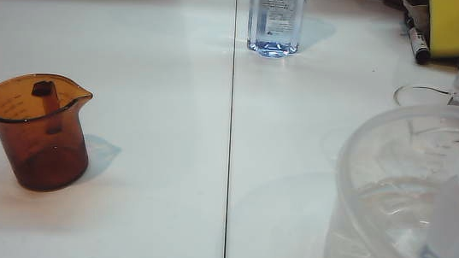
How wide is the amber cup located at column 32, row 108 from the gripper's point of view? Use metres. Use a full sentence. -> A grasp on the amber cup located at column 32, row 108 requires a jaw opening of about 0.063 metres.
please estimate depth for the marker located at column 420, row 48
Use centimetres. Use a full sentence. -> The marker located at column 420, row 48 has a depth from the camera of 45.1 centimetres.
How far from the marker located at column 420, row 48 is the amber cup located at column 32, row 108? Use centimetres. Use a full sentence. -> The vector from the amber cup located at column 32, row 108 to the marker located at column 420, row 48 has a length of 41.0 centimetres.
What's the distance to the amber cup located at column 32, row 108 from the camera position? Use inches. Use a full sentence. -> The range from the camera to the amber cup located at column 32, row 108 is 10.6 inches.
